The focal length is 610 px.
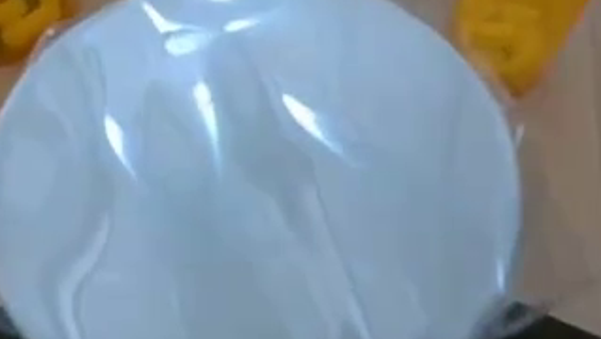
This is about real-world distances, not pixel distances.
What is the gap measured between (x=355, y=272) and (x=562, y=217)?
0.207 ft

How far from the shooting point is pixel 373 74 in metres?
0.08

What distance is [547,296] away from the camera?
0.11 metres

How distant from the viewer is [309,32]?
0.08 meters

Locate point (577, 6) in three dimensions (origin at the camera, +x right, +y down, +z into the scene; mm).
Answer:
(48, -29, 118)

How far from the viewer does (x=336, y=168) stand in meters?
0.08

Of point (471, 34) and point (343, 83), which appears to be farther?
point (471, 34)

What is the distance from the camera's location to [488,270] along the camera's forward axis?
0.243 ft

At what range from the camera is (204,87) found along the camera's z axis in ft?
0.26

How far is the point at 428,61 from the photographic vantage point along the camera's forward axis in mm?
84

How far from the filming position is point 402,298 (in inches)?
2.81

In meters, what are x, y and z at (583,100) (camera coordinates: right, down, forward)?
(0.056, -0.014, 0.133)

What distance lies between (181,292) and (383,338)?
0.076 feet

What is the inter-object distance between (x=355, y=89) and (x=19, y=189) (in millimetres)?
45

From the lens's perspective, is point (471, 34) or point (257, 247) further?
point (471, 34)

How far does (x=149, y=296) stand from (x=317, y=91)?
1.31 inches

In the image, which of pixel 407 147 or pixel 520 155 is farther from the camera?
pixel 520 155

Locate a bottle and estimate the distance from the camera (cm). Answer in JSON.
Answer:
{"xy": [249, 198], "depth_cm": 7.4}
